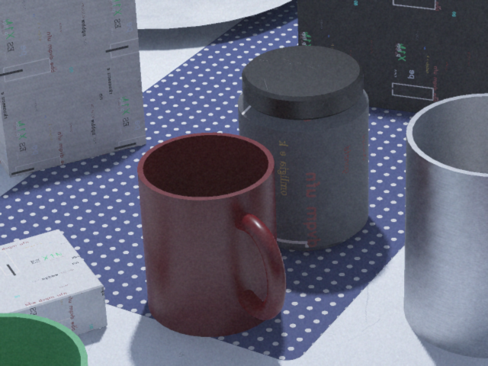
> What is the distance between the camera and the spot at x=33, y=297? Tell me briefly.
The spot at x=33, y=297 lies at roughly 34.8in from the camera.
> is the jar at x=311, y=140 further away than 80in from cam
No.
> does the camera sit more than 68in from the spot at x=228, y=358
No.
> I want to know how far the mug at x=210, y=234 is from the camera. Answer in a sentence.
The photo places the mug at x=210, y=234 at a depth of 33.8in.
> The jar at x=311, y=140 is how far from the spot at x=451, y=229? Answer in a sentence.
The jar at x=311, y=140 lies at a distance from the spot at x=451, y=229 of about 4.7in.
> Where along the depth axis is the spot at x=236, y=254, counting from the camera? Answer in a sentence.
Seen from the camera, the spot at x=236, y=254 lies at a depth of 34.2in.
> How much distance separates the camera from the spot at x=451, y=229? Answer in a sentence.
The range from the camera to the spot at x=451, y=229 is 32.9in.
